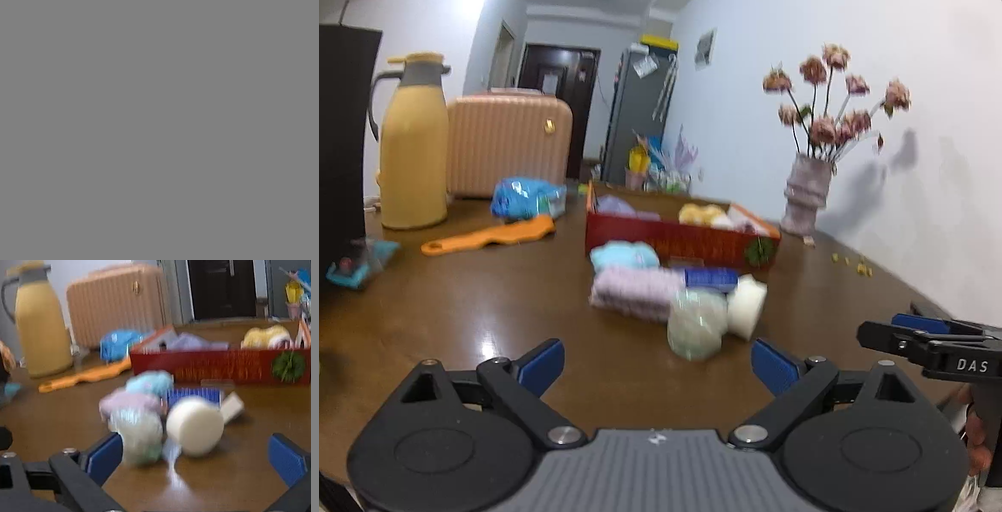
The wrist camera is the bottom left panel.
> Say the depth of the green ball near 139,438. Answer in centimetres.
29.1 cm.
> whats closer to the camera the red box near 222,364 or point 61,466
Point 61,466.
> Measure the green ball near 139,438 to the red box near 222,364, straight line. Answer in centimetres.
21.9 cm.
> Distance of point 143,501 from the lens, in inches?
10.0 in.
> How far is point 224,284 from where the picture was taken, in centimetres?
452.7 cm.
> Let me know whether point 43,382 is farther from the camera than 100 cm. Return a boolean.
False
